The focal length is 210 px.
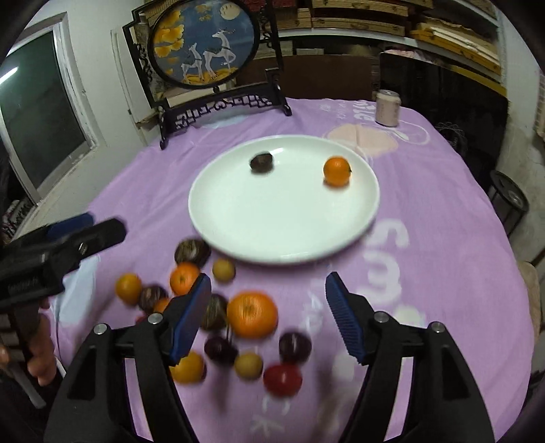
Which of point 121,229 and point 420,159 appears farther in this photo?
point 420,159

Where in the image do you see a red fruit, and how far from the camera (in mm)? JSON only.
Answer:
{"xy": [282, 380], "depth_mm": 124}

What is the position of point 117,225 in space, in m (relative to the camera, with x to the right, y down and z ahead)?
(-0.102, 0.002, 0.114)

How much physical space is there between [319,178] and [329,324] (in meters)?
0.210

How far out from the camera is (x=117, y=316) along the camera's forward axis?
7.62 inches

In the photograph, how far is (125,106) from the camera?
103.4 cm

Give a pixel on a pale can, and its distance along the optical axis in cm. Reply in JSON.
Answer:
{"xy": [387, 108], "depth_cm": 39.8}

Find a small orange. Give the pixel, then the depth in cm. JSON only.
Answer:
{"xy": [336, 171], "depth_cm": 27.0}

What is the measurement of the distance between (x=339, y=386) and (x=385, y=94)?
565 millimetres

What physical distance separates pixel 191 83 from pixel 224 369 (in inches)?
25.09

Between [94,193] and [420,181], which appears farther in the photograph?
[94,193]

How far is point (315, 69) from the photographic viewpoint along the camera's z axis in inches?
36.78

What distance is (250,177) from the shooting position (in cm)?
33.0

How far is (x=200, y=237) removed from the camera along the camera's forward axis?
0.269 metres

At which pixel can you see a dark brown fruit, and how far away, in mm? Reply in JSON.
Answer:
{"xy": [261, 163], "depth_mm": 317}

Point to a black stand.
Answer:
(204, 44)

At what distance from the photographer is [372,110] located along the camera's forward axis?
1.676ft

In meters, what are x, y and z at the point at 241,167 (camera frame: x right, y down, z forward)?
(-0.048, -0.094, 0.344)

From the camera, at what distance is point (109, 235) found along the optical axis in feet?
0.352

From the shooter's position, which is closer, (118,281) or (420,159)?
(118,281)

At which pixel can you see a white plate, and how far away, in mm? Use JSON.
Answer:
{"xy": [238, 211], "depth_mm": 281}

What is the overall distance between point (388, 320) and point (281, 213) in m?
0.209

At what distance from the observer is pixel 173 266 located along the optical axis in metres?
0.240
